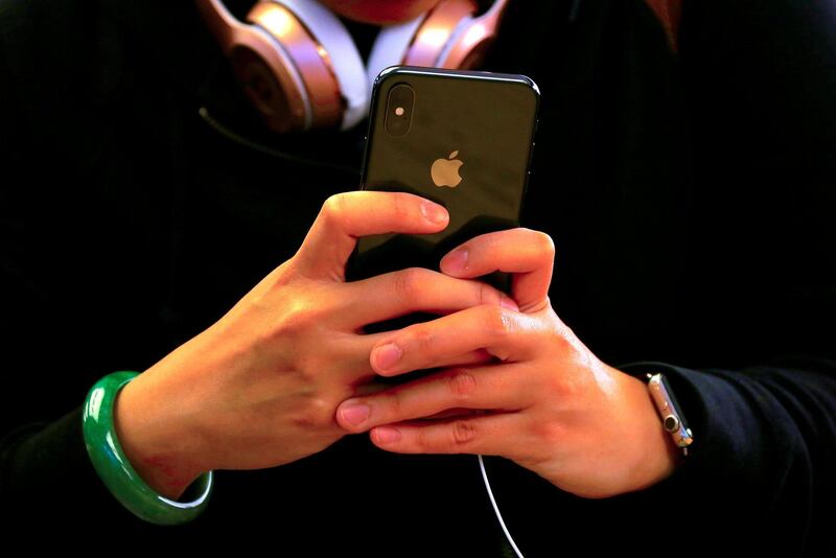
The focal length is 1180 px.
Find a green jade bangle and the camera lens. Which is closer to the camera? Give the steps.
Green jade bangle: pixel (121, 465), depth ≈ 56.9 cm
Camera lens: pixel (399, 110), depth ≈ 49.3 cm
Depths: 49.3 < 56.9
Closer: camera lens
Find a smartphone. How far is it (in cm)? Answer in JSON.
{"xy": [446, 162], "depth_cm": 49.8}
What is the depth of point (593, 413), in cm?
53.9
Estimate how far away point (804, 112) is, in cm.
64.8
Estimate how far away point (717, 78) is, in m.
0.679
